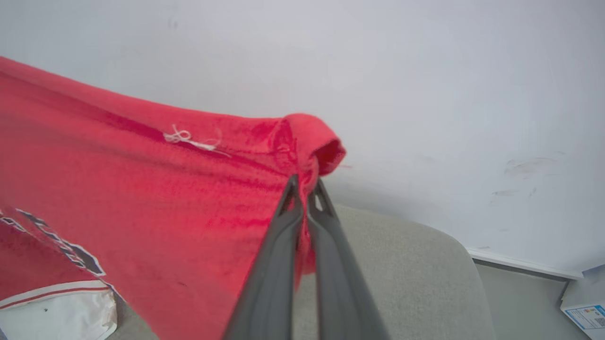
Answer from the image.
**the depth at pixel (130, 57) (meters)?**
It's about 0.461 meters away.

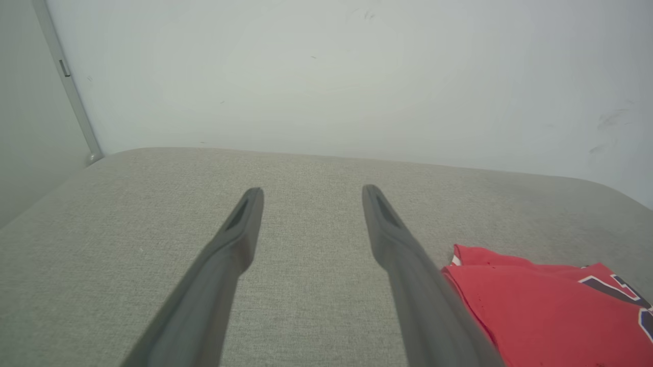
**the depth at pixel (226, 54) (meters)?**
It's about 0.551 meters away.

